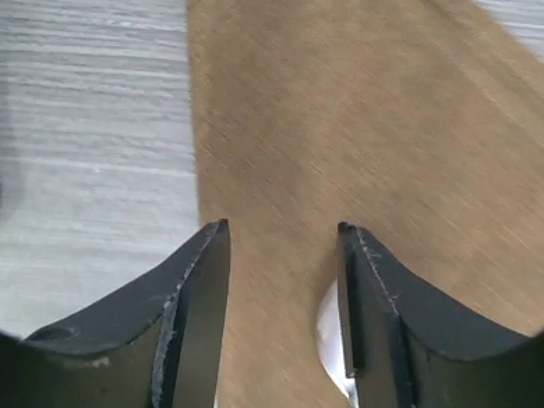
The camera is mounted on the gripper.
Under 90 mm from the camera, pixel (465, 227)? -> nope
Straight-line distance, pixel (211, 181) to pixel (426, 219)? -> 87 mm
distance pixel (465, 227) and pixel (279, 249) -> 76 mm
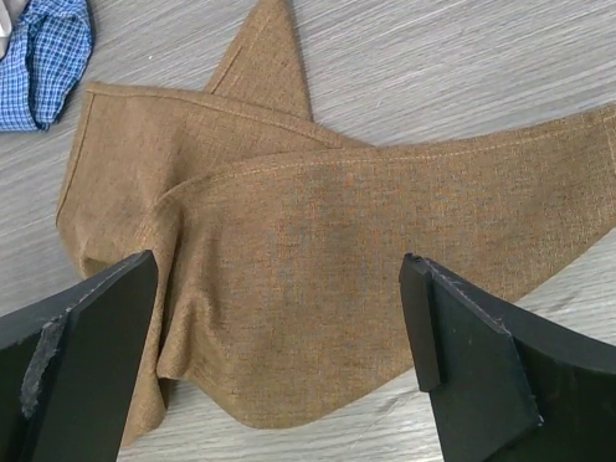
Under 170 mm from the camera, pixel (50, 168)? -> nope
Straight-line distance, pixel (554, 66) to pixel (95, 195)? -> 336 mm
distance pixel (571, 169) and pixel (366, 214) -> 114 mm
